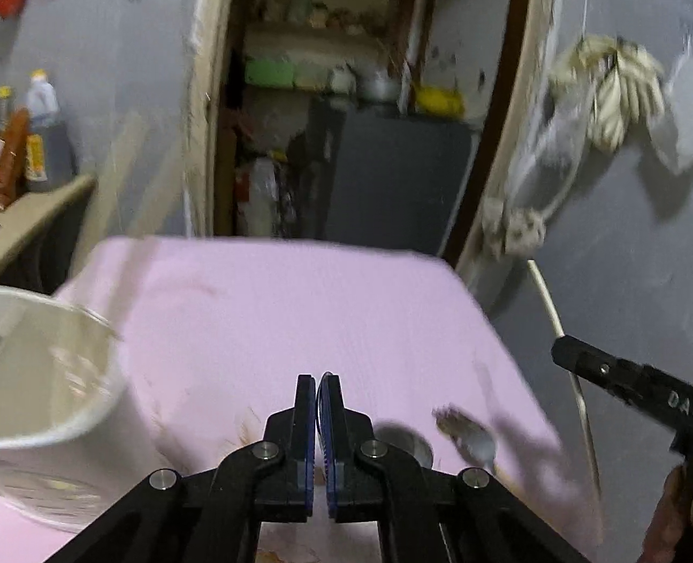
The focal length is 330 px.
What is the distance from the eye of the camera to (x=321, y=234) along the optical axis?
117.0 cm

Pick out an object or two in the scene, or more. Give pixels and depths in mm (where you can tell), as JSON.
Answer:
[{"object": "white utensil cup", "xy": [1, 409]}, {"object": "open doorway", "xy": [349, 115], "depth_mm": 903}, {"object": "pink-covered table", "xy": [268, 313], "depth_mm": 285}, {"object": "fork", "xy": [466, 436], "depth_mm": 217}]

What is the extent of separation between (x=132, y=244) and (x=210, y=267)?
123 mm

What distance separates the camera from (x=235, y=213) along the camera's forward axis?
1.567 metres

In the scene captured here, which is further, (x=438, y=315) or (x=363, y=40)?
(x=363, y=40)

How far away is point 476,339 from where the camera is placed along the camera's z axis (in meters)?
0.330

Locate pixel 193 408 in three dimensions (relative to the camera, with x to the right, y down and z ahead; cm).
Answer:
(-10.2, 8.5, 19.3)

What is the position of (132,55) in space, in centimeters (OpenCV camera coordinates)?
(-38.0, -43.3, 40.7)

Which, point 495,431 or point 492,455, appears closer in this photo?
point 492,455

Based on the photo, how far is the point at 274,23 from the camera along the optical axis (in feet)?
4.448

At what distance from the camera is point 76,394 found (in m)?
0.117

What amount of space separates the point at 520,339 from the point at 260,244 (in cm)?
75.5

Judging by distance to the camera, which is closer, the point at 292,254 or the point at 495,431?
the point at 495,431

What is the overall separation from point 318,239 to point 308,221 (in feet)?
0.611

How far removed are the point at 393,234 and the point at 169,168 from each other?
0.821 m

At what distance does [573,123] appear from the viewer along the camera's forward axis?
0.501 metres

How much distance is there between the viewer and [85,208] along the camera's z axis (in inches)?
21.40

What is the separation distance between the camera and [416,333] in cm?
31.5
